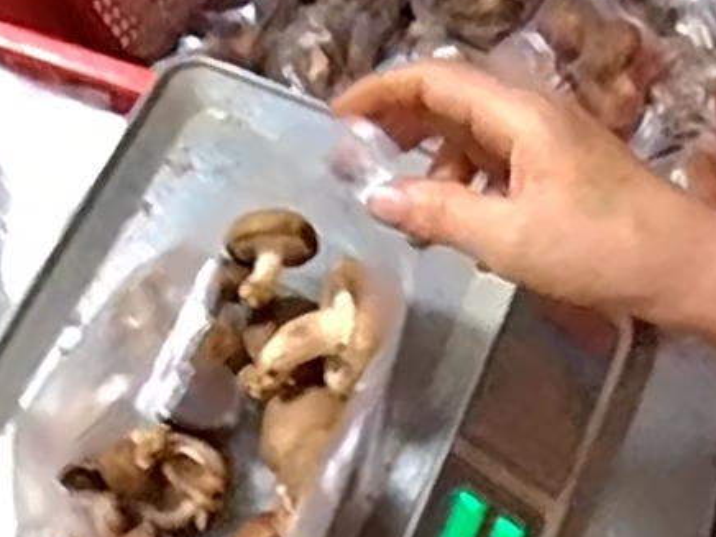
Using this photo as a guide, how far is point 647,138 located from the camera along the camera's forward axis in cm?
80.4

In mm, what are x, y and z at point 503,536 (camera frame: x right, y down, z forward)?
(80, 147, 607)

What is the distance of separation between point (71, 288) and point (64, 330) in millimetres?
27

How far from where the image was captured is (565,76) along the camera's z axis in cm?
77.6

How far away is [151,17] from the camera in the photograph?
0.922m

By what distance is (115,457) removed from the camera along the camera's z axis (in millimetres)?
508

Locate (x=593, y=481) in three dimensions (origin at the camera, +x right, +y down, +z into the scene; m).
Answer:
(0.137, 0.124, 0.641)

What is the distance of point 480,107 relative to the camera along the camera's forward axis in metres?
0.407

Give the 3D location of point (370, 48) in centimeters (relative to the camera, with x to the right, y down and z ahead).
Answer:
(1.1, -18.6, 95.7)

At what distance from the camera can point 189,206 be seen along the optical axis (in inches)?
24.76

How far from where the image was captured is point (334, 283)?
56.2 centimetres

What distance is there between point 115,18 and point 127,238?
0.314 metres

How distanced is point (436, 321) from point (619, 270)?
8.67 inches

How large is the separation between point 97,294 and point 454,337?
0.194 metres

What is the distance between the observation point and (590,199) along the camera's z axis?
0.388 m

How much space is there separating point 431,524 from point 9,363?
0.234 metres

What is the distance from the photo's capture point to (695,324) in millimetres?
383

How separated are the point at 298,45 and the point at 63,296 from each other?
37.1 centimetres
